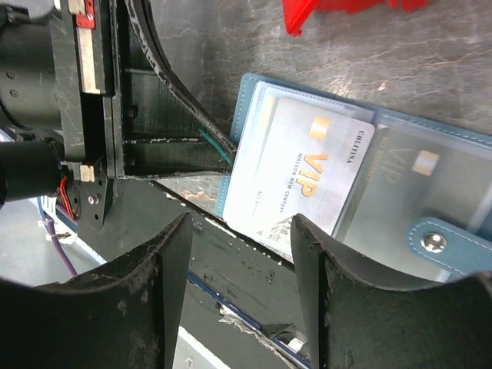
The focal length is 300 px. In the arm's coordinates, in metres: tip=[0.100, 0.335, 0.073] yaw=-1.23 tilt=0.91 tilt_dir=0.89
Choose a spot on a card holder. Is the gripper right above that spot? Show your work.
Card holder: pixel (448, 146)
Going straight down, the gripper lands at: (281, 204)
Error right in the image ≈ 0.085 m
Error up in the image ≈ 0.036 m
Image right, in the arm's axes = (cos(yaw), sin(yaw)) = (cos(-1.23), sin(-1.23)) = (0.334, -0.942)
Image up, in the arm's axes = (-sin(yaw), cos(yaw)) = (0.942, 0.334)
Move = error right × image right + error up × image up = 0.085 × (0.334, -0.942) + 0.036 × (0.942, 0.334) = (0.062, -0.068) m
Target = tip + move = (0.100, 0.335) + (0.062, -0.068) = (0.162, 0.267) m
Distance to move = √(0.062² + (-0.068)²) = 0.092 m
Lined up (within 0.02 m)? 0.092 ≥ 0.02, so no
